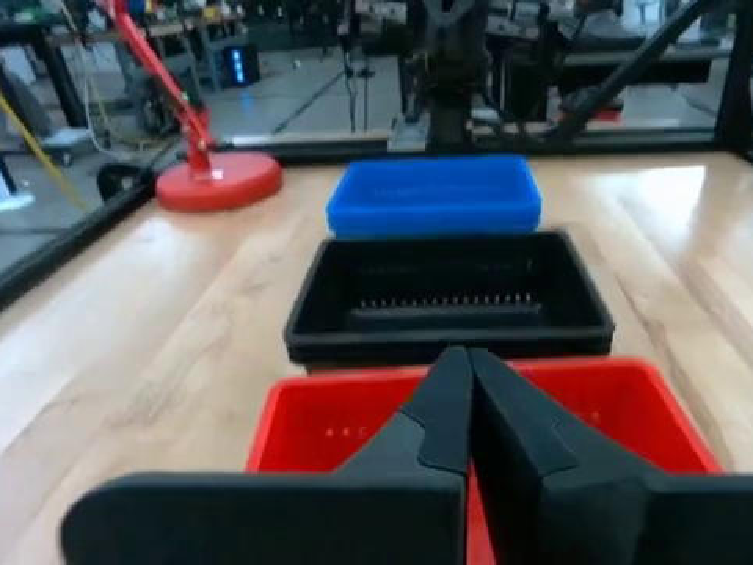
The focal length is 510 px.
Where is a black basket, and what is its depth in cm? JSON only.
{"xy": [403, 297], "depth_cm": 34.0}
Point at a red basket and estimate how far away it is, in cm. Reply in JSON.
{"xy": [327, 410], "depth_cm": 20.7}
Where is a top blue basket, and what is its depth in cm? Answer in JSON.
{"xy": [400, 182], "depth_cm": 45.0}
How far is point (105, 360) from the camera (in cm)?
34.3
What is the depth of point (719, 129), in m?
0.641
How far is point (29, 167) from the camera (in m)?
3.690
